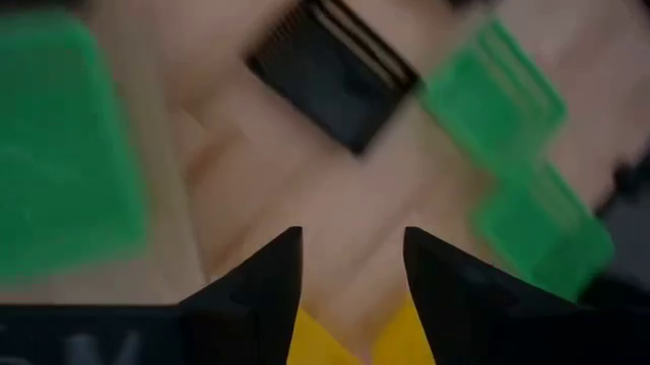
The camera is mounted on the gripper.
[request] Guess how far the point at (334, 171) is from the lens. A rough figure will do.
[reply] I'd say 15 in.
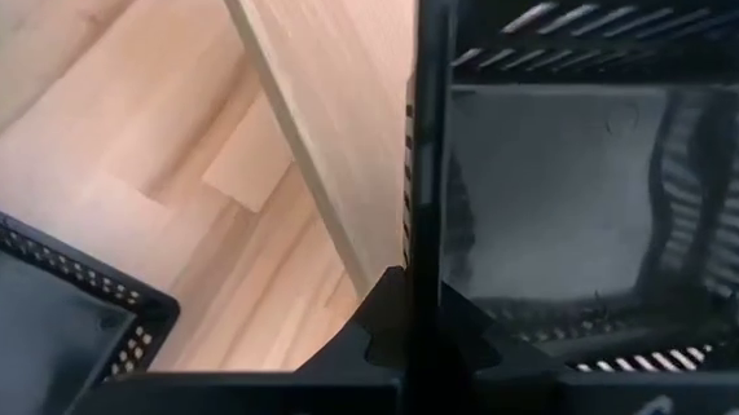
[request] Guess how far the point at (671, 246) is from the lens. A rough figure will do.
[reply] I'd say 6 in.
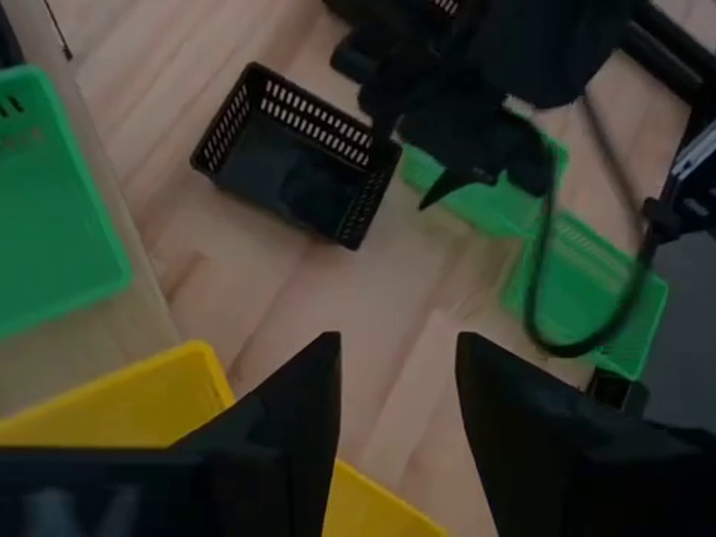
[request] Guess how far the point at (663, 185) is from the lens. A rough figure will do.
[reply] I'd say 24 in.
